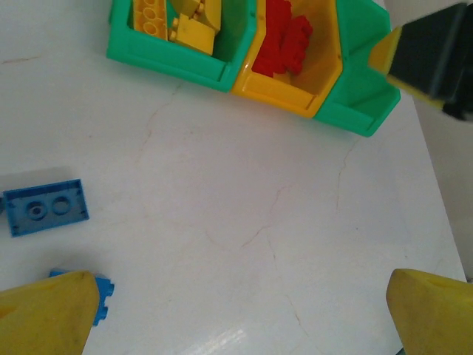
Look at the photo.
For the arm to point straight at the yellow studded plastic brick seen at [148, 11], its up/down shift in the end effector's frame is 3.8 inches up.
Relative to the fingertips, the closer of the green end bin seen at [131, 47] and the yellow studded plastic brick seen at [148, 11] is the green end bin.
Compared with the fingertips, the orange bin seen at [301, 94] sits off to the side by 2.8 inches to the right.
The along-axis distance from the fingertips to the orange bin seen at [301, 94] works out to 10.9 inches.
